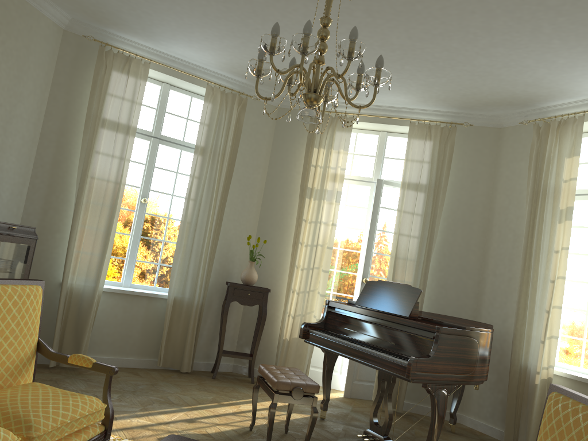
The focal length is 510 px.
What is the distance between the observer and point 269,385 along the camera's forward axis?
4076 mm

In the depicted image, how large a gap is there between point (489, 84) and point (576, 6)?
1.57 meters

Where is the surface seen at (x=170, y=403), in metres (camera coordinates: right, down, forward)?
(-1.13, 1.68, 4.67)

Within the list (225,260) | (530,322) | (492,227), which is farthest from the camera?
(225,260)

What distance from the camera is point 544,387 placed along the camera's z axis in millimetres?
4888

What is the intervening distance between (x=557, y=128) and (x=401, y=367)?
3.17 metres

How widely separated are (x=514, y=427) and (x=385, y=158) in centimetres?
346

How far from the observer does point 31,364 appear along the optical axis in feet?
9.32

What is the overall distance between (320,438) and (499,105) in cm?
404

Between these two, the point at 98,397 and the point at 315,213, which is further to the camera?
the point at 315,213

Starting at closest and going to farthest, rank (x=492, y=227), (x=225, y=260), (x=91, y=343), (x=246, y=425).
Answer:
1. (x=246, y=425)
2. (x=91, y=343)
3. (x=492, y=227)
4. (x=225, y=260)

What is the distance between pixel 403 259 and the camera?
5.98 meters

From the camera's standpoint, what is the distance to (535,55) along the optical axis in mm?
4489

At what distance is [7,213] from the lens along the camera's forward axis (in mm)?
5010

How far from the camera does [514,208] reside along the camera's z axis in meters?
5.76

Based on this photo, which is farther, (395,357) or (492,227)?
(492,227)

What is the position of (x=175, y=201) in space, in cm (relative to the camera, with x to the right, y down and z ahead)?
(-148, -23, 638)

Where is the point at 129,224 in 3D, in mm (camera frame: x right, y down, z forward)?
(-1965, 45, 6081)

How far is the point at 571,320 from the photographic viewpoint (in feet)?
17.4

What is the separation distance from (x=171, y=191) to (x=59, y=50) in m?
1.98

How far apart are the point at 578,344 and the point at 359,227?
2.79 meters

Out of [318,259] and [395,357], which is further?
[318,259]

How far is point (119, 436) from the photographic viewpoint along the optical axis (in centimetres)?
369
